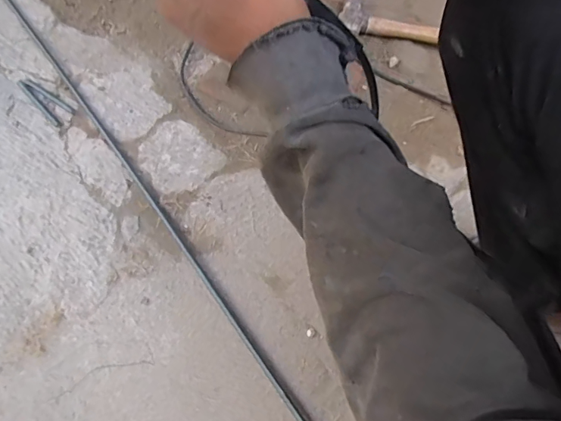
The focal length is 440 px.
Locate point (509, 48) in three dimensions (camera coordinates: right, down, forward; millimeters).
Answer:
(128, -91, 248)

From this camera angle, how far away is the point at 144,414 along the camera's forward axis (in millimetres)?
539

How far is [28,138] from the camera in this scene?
0.68 metres

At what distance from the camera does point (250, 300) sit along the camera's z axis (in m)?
0.59

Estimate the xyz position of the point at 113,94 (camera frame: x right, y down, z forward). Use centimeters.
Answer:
(-26.4, -18.4, 70.4)

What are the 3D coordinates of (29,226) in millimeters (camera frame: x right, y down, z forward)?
(-358, 22, 633)

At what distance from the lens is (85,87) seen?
2.327ft

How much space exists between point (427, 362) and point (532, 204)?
0.18 metres

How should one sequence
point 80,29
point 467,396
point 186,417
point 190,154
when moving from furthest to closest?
1. point 80,29
2. point 190,154
3. point 186,417
4. point 467,396

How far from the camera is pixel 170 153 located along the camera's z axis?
26.15 inches

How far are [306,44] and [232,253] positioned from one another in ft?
1.34

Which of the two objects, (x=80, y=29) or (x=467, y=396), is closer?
(x=467, y=396)

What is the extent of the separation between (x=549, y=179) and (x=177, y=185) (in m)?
0.48

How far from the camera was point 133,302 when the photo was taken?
59.4 centimetres

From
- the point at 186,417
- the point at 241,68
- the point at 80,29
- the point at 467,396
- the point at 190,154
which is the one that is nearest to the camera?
the point at 467,396

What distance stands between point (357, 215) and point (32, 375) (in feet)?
1.71

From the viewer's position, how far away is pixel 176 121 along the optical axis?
68.2cm

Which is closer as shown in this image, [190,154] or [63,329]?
[63,329]

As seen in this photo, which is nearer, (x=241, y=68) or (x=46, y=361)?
(x=241, y=68)

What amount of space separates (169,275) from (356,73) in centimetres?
42.2

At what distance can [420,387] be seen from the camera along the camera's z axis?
216mm

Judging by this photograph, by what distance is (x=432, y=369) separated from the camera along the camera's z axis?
217mm

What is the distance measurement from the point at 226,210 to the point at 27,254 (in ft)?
0.93
